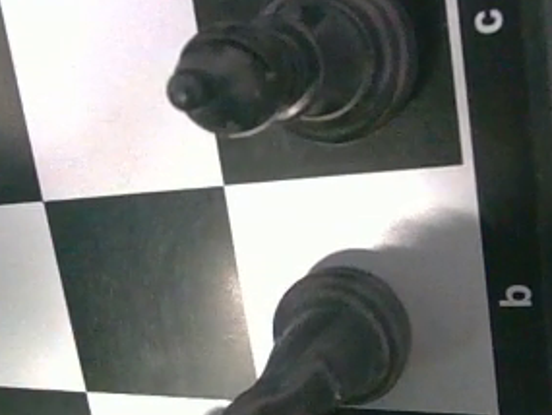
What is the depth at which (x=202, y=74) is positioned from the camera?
60 mm

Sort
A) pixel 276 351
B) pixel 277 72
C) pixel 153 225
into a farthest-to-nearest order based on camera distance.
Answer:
1. pixel 153 225
2. pixel 276 351
3. pixel 277 72

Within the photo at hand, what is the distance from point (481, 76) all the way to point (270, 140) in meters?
0.027

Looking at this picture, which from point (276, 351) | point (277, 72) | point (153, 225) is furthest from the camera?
point (153, 225)

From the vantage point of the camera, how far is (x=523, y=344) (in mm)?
90

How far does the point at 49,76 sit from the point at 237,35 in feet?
0.179

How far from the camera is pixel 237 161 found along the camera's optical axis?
99 mm

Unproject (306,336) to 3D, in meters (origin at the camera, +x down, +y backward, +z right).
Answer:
(0.015, -0.086, 0.003)

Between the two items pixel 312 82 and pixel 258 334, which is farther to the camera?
pixel 258 334

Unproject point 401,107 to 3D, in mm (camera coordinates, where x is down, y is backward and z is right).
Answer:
(-11, -87, 14)

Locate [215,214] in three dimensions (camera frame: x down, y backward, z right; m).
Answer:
(0.001, -0.103, -0.008)

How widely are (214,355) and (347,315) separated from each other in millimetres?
27

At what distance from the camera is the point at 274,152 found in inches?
3.82

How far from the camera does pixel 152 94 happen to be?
0.102 m

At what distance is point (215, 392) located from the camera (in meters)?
0.110

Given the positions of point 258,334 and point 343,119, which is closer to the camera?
point 343,119

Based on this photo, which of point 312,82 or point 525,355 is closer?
point 312,82

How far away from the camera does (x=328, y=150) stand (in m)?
0.094

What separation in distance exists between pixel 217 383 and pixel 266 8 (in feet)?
0.174

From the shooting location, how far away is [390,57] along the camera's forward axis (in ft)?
0.266

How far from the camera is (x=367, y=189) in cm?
9.3

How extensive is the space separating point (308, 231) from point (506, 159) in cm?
2.6

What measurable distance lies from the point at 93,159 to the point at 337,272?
0.130 ft
